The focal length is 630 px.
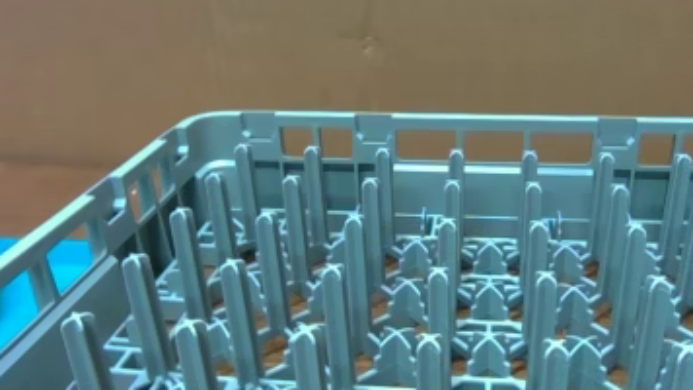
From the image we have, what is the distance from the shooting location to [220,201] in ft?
1.548

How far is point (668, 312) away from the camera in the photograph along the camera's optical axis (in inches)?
11.04

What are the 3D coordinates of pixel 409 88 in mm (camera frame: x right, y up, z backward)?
(61, 99, -590)

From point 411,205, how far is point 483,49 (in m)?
0.166

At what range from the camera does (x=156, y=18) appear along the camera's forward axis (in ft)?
2.058

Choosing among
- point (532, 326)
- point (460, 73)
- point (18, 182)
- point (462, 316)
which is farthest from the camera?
point (18, 182)

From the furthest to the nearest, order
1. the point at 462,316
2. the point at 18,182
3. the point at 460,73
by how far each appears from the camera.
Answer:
the point at 18,182
the point at 460,73
the point at 462,316

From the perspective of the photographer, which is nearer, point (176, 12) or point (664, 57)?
point (664, 57)

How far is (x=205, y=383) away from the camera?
0.939ft

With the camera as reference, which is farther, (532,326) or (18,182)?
(18,182)

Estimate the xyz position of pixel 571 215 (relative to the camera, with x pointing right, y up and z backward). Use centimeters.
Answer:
(17.3, -1.6, -46.9)

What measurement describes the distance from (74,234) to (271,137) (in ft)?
0.523

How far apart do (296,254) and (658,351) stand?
0.834 ft

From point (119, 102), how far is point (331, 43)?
235 mm

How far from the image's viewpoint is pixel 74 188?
2.211 ft

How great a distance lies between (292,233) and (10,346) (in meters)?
0.192

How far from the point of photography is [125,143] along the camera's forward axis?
69.2 cm

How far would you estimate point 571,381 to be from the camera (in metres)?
0.327

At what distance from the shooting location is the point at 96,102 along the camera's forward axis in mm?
681

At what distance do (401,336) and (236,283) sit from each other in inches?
4.00

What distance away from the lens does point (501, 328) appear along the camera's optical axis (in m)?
0.381

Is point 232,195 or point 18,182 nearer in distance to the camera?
point 232,195

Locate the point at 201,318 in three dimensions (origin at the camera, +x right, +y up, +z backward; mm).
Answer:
(-89, -78, -409)
